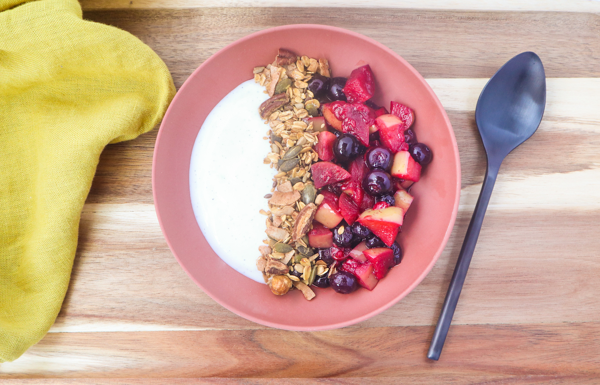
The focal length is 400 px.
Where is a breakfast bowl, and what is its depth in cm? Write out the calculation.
Pixel: (416, 221)
Opposite edges: (152, 166), (459, 190)
Size in pixels = √((459 − 152)² + (190 − 166)²) = 308 px
Actual size ≈ 18.2 cm
Distance = focal length × actual size ÷ size in pixels = 400 × 18.2 ÷ 308 = 23.6 cm
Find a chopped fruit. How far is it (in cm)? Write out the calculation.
Pixel: (383, 222)
Opposite edges: (358, 216), (400, 226)
Size in pixels = √((400 − 358)² + (226 − 216)²) = 43 px
Actual size ≈ 2.3 cm
Distance = focal length × actual size ÷ size in pixels = 400 × 2.3 ÷ 43 = 21.4 cm
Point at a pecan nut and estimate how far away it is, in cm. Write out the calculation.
Pixel: (303, 221)
Opposite edges: (294, 241), (313, 203)
Size in pixels = √((313 − 294)² + (241 − 203)²) = 42 px
Actual size ≈ 2.5 cm
Distance = focal length × actual size ÷ size in pixels = 400 × 2.5 ÷ 42 = 23.8 cm
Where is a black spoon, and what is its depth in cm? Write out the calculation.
Pixel: (499, 138)
Opposite edges: (432, 359), (528, 52)
Size in pixels = √((528 − 432)² + (359 − 52)²) = 322 px
Actual size ≈ 20.0 cm
Distance = focal length × actual size ÷ size in pixels = 400 × 20.0 ÷ 322 = 24.8 cm
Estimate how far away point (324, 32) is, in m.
0.23
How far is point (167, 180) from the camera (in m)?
0.24
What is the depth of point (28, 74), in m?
0.24
